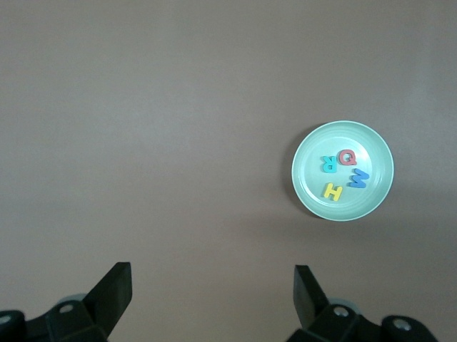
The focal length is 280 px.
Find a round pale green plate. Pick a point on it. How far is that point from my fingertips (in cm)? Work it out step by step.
Where the fingertips would meet: at (213, 278), depth ≈ 16.4 cm
Round pale green plate: at (335, 137), depth ≈ 56.1 cm
Ahead = object depth - fingertip depth = 56.1 - 16.4 = 39.7 cm
Right of the fingertips ≈ 22.4 cm
Down from the fingertips ≈ -13.7 cm
Distance = √(ahead² + right² + down²) = √(39.7² + 22.4² + (-13.7)²) = 47.6 cm
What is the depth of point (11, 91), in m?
0.590
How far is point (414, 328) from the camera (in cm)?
9.3
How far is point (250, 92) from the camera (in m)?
0.566
